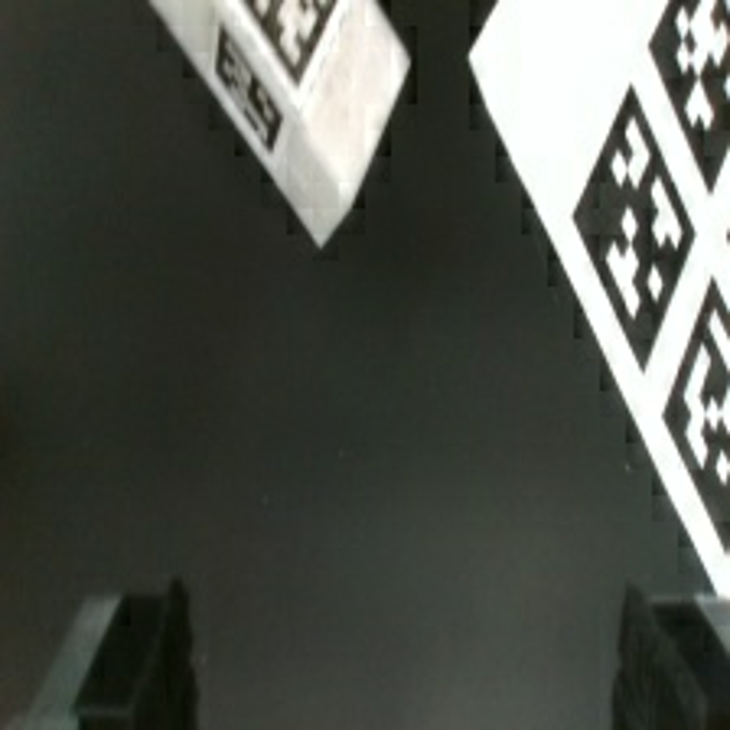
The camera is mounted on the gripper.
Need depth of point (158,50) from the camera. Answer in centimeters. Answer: approximately 14.7 centimeters
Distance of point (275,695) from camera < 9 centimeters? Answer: no
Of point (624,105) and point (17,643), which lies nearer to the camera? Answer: point (17,643)
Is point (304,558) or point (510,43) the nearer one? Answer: point (304,558)
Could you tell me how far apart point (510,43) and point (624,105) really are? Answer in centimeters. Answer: approximately 5.5 centimeters
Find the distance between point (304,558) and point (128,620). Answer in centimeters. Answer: approximately 8.4 centimeters
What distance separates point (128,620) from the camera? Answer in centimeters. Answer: approximately 7.3 centimeters
